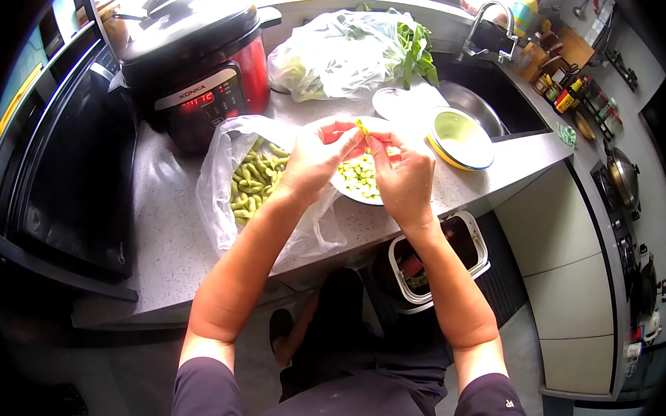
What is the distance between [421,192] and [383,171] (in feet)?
0.176

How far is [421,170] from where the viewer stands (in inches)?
10.02

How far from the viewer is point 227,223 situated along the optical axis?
0.332m

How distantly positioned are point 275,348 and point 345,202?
0.789 m

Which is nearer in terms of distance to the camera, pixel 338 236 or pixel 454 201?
pixel 338 236

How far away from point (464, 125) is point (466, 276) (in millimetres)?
335

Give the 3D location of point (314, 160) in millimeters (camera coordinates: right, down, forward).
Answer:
(-22, -56, 274)

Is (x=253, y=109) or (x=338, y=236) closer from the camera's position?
(x=338, y=236)

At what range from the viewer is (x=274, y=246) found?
29.6 centimetres

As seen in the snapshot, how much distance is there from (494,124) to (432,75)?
38.0cm

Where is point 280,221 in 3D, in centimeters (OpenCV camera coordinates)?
(-6.4, 1.7, 27.9)

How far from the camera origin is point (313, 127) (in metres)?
0.302

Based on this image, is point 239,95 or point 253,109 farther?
point 253,109

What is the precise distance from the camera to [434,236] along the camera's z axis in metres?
0.276

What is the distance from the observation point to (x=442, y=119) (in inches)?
17.12

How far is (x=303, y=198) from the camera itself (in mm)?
282

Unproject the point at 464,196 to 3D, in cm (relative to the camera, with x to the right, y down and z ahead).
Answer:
(26.7, -2.5, 42.1)

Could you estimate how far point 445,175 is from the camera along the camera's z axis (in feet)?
1.426

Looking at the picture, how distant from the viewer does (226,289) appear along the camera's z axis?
262 mm

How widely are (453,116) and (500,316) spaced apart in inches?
51.97

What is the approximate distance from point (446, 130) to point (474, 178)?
0.399 ft
